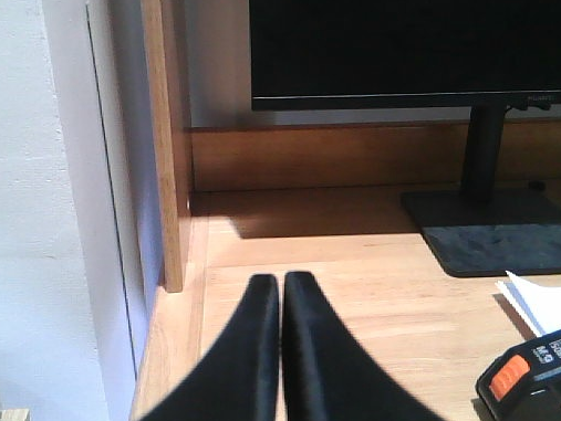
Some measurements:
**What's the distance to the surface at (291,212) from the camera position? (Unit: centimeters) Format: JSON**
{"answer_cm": 64.3}

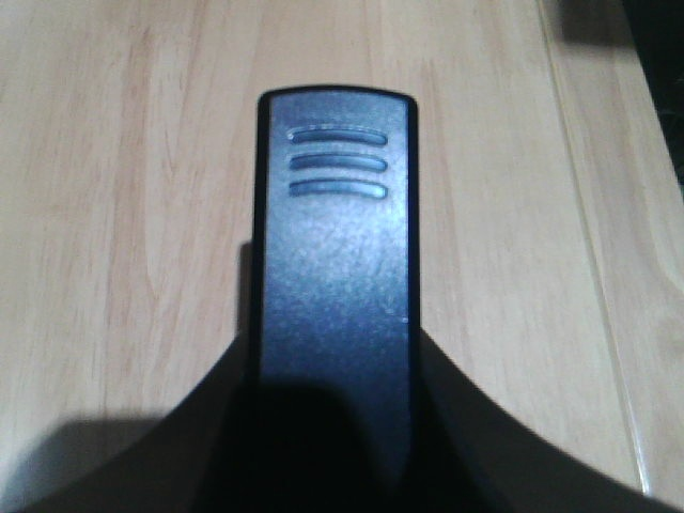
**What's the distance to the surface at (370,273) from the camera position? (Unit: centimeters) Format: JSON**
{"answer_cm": 9.1}

